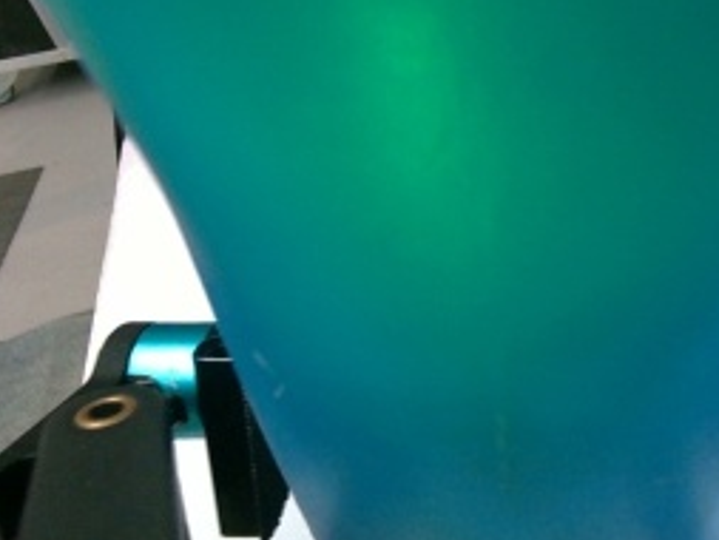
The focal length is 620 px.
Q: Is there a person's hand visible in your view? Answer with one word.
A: No
Q: Under 9 centimetres from the camera, the point seen at column 478, row 189? Yes or no?
A: yes
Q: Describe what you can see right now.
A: A smooth, blurry blue-green object very close to the camera fills most of the view. At the lower left are black gripper parts with a shiny teal piece and a brass-coloured ring, in front of a white surface. Beyond that, on the left, is a greyish floor with darker patches.
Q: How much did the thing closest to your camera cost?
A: I can't tell its price from this image.
